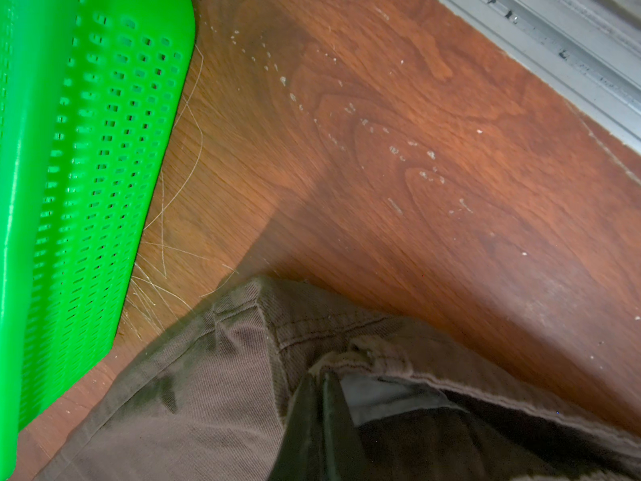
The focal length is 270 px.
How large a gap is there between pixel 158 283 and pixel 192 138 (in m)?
0.116

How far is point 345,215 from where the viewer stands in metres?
0.164

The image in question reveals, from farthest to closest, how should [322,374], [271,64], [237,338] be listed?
[237,338]
[271,64]
[322,374]

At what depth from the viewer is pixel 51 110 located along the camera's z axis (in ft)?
0.317

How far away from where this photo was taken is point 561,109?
4.83 inches

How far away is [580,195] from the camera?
127 millimetres

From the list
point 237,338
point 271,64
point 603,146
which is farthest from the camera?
point 237,338

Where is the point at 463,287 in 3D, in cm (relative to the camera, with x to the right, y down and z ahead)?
(8.0, 2.4, 15.1)

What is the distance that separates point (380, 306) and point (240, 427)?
0.147 meters

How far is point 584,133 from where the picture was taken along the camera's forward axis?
0.400ft

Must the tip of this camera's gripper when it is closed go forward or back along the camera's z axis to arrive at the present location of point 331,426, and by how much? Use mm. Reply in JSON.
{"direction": "back", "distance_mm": 26}

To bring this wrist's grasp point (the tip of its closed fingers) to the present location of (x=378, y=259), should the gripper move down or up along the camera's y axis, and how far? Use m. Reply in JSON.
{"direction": "up", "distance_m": 0.038}

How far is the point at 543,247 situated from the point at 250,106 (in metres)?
0.179

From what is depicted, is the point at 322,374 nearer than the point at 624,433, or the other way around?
the point at 322,374

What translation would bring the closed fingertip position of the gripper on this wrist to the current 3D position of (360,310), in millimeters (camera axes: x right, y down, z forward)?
(26, -8, 73)

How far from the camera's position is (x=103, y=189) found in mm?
150

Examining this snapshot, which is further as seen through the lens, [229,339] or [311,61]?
[229,339]

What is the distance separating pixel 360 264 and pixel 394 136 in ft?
0.235

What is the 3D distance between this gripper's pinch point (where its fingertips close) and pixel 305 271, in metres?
0.091

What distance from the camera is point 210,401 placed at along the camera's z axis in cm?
21.3

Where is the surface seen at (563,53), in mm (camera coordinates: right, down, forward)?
(108, -78, 119)

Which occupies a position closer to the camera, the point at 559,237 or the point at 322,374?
the point at 322,374

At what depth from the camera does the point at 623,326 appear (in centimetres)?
13.2

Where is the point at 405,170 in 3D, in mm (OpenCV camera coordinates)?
(46, -36, 148)

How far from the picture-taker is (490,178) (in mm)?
136

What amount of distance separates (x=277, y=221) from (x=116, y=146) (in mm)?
95

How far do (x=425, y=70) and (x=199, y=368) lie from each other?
0.236 m
